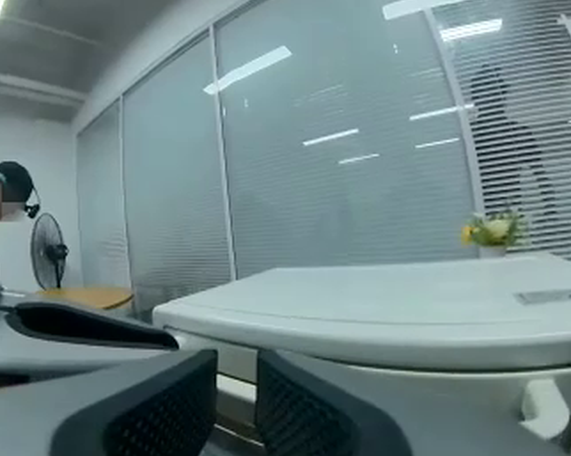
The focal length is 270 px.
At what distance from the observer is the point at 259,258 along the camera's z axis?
4.294ft

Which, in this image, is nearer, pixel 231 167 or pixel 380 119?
pixel 380 119

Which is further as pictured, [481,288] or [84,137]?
[84,137]

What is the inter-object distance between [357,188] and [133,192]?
165.9 centimetres

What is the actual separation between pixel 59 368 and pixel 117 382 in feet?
0.101

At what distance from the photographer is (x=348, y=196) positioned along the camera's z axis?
3.545ft

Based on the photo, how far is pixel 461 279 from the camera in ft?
0.848

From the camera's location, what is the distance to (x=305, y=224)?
1179 millimetres

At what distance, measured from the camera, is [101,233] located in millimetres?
2166

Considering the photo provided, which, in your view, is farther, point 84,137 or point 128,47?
point 84,137

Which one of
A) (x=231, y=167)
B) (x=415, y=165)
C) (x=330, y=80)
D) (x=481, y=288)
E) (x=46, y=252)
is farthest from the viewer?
(x=46, y=252)

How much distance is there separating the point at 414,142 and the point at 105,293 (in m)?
2.026

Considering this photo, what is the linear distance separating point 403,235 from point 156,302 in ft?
5.377

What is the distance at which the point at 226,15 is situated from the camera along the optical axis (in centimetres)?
132.7

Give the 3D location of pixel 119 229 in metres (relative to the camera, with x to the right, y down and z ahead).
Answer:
(-1.389, 0.022, 1.984)

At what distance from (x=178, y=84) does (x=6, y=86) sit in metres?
2.112

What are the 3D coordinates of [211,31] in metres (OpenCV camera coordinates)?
(-0.413, -1.223, 1.381)

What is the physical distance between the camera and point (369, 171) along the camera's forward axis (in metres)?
1.034

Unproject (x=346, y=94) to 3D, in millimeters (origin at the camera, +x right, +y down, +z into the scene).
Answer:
(267, -547, 1053)

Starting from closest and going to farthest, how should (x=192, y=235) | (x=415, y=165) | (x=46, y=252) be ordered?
(x=415, y=165) < (x=192, y=235) < (x=46, y=252)

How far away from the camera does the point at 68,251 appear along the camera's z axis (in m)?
2.217

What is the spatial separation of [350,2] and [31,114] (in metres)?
3.438

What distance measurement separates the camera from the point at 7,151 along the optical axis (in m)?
1.890
